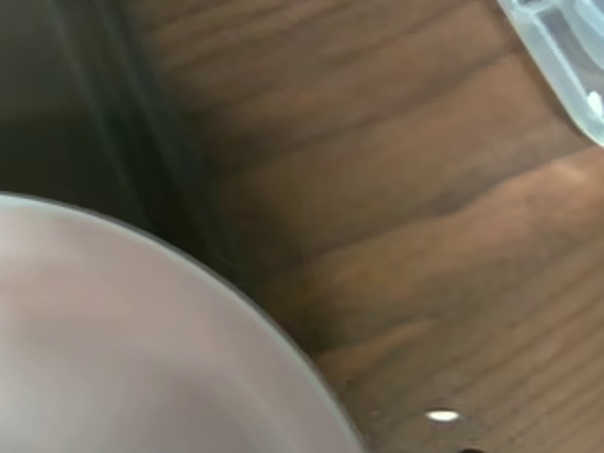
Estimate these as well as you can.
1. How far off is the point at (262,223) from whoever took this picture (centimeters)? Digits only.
14.2
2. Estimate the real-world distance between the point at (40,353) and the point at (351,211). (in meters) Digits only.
0.071
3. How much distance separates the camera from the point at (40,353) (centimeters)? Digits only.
11.8
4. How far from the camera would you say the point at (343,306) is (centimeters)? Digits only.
13.9
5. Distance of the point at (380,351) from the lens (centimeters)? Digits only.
13.8
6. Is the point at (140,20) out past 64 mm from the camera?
Yes.
